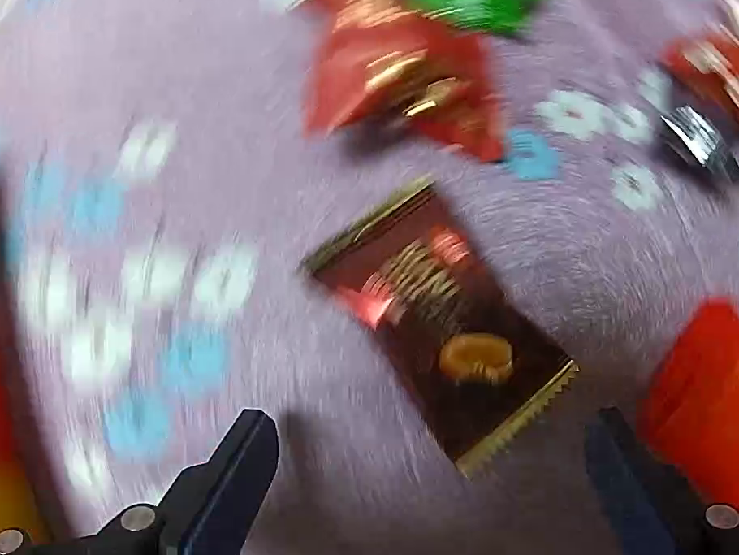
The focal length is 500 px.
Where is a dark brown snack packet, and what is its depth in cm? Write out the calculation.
Position in the image: (445, 324)
Endpoints: (359, 219), (524, 426)
Span in pixels = √((524 − 359)² + (426 − 219)²) = 265 px
True span ≈ 7.2 cm
Depth = focal length × true span ÷ span in pixels = 500 × 7.2 ÷ 265 = 13.6 cm
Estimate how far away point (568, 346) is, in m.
0.142
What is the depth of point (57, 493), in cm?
10.7
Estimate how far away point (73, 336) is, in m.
0.120
